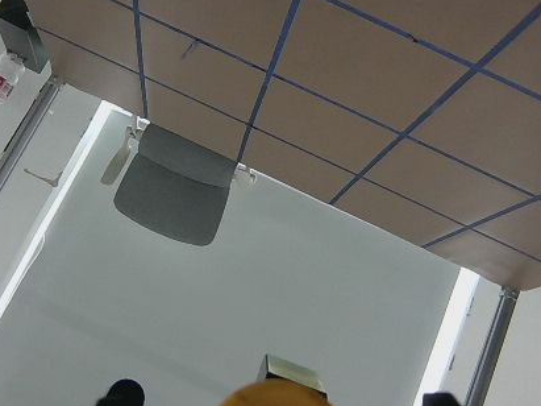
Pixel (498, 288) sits one hundred fifty centimetres from the camera.
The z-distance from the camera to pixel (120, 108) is one hundred forty-four centimetres.
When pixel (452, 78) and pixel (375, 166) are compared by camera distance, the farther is pixel (375, 166).
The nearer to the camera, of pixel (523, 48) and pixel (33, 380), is pixel (523, 48).
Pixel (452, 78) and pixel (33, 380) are two hundred six centimetres apart.
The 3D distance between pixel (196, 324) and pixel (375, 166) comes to one hundred forty-six centimetres.
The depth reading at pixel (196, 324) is two hundred forty-two centimetres.
